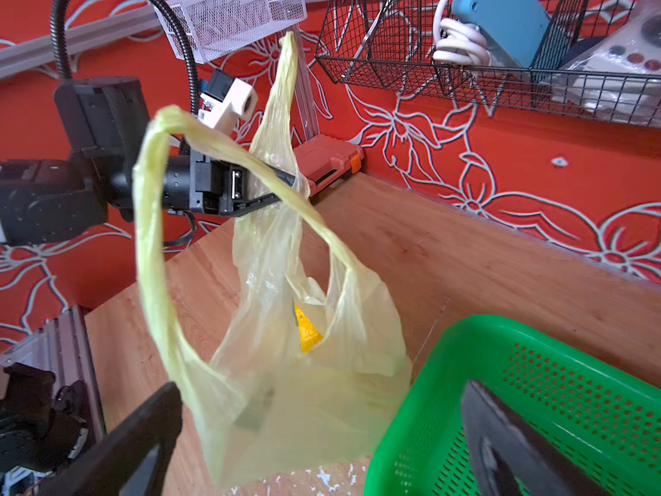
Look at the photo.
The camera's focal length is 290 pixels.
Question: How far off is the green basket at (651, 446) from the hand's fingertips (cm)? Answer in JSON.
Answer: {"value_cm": 39.4}

